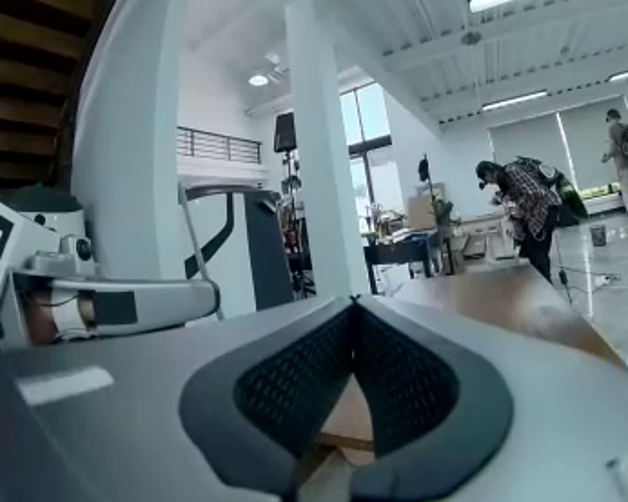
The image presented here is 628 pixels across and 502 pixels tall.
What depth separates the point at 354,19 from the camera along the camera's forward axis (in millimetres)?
1920

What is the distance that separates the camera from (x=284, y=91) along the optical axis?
6.584m

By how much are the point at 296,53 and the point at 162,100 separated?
1.015 m

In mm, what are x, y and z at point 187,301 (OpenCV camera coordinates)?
(-78, 34, 173)

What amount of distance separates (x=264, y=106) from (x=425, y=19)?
6.081 meters

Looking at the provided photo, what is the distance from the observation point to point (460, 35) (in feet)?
6.615

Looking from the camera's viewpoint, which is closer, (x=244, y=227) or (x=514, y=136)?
(x=244, y=227)

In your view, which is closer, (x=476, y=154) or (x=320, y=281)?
(x=320, y=281)

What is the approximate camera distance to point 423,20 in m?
1.923

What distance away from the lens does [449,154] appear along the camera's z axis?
17.728ft

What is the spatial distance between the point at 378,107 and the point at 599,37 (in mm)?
5258

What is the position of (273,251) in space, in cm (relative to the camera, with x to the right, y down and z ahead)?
(-24.7, 0.4, 171.0)

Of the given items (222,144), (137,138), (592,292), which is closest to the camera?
(137,138)

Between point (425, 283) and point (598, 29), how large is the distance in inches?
161.20

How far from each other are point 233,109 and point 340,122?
7273 millimetres

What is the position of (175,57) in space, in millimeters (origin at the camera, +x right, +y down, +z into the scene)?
(-625, -762, 916)

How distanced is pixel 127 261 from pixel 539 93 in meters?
5.439

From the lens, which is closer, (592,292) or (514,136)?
(592,292)

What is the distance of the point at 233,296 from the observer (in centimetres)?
150.3

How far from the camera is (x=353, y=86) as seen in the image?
6.657 metres

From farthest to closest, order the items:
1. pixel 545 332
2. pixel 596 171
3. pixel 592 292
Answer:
pixel 596 171, pixel 592 292, pixel 545 332

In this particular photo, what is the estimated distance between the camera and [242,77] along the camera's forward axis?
663.0 cm

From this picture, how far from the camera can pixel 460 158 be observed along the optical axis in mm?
5291
